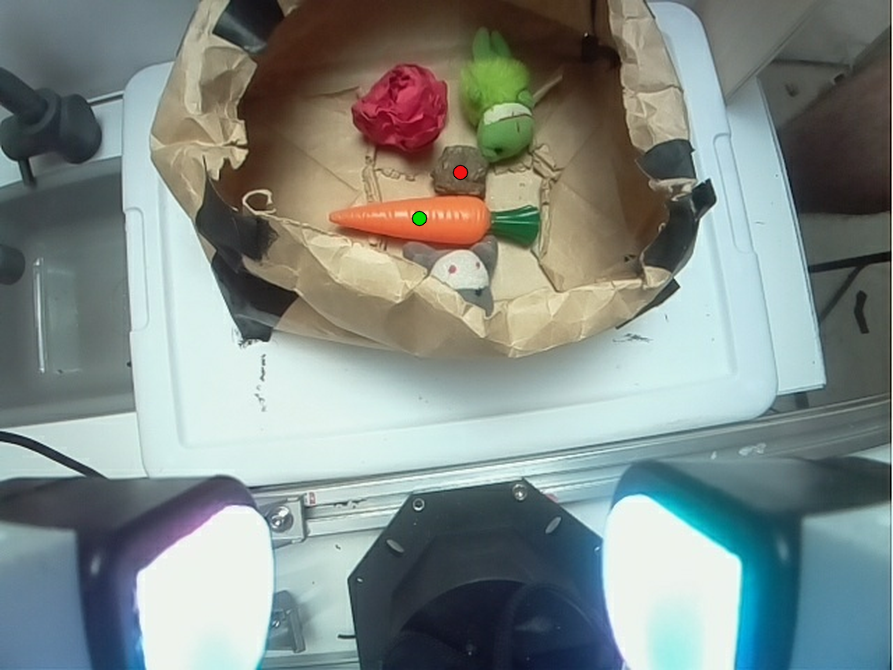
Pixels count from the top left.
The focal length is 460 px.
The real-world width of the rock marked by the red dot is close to 3.2 centimetres.
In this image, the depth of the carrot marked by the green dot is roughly 27.6 centimetres.
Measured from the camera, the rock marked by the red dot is 27.9 centimetres away.
